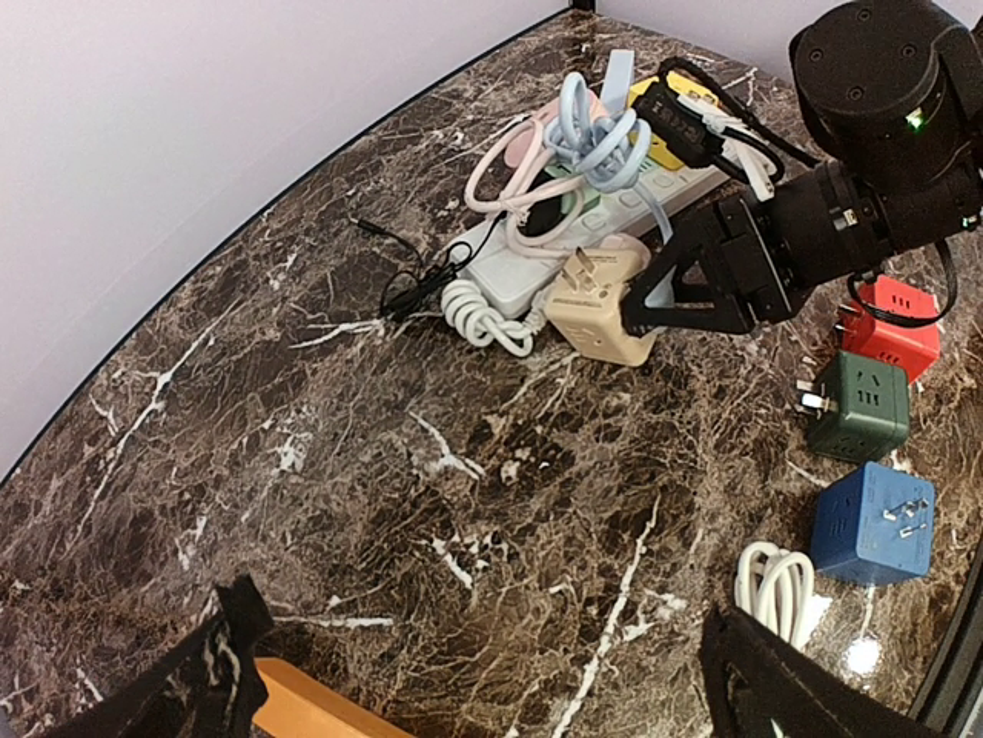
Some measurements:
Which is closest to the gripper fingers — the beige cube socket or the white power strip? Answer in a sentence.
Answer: Between the white power strip and the beige cube socket, the end-of-arm tool is nearest to the beige cube socket.
